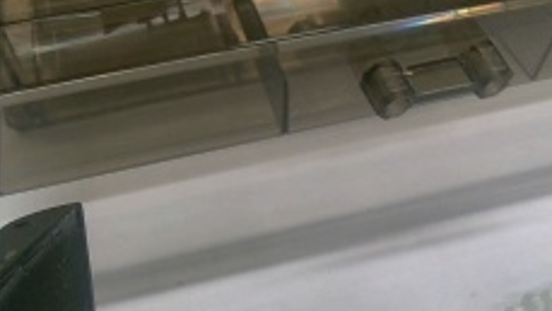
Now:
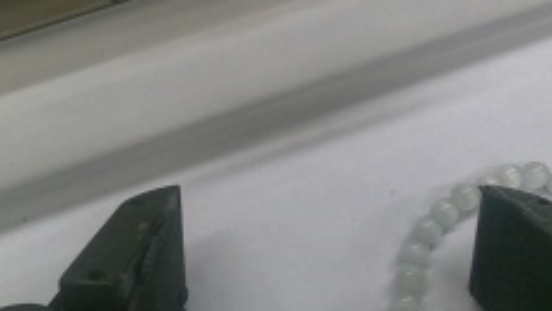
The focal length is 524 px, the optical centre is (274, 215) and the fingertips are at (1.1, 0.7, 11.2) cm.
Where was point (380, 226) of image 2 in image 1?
out of view
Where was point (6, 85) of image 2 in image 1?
[168, 178]
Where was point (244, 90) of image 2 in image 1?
[355, 200]
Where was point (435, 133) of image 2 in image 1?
[509, 250]
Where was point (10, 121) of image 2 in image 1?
[171, 206]
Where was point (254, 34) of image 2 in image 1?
[365, 157]
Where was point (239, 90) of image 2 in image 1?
[351, 200]
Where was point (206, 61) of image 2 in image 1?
[326, 175]
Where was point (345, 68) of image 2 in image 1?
[437, 191]
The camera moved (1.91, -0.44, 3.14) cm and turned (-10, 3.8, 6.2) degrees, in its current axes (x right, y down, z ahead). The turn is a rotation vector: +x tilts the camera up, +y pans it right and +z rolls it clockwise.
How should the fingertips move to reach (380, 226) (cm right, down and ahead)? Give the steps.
Same point in image 1: out of view, so can't triangulate
Depth by eye ≈ 10.8 cm
Right of the camera = (x - centre x) · depth / focal length = (380 - 274) · 10.8 / 524 = 2.2 cm
Down from the camera = (y - centre y) · depth / focal length = (226 - 215) · 10.8 / 524 = 0.2 cm
Offset = (right, down, depth) - fingertips = (2.2, 0.2, 10.8) - (1.1, 0.7, 11.2) = (1.1, -0.5, -0.4) cm
Between the fingers? yes
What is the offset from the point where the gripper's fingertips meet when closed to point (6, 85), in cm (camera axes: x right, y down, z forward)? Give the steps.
Same point in image 1: (168, 178)
Lens distortion: small
Corrected for the turn = (168, 178) rotated by (10, -3.8, -6.2) degrees = (119, 97)
Shift in x = 119 - 6 = 113 px
Pixels from centre = 119 - 274 = -155 px
Depth = (focal length · move right - pixels from centre · move ahead) / shift = (524 · 1.91 - (-155) · 3.14) / 113 = (1000.84 - (-486.7)) / 113 = 1487.54 / 113 = 13.2 cm
Right of the camera = (x - centre x) · depth / focal length = (6 - 274) · 13.2 / 524 = -6.8 cm
Down from the camera = (y - centre y) · depth / focal length = (85 - 215) · 13.2 / 524 = -3.3 cm
Offset = (right, down, depth) - fingertips = (-6.8, -3.3, 13.2) - (1.1, 0.7, 11.2) = (-7.9, -4.0, 2.0) cm
Between the fingers? no
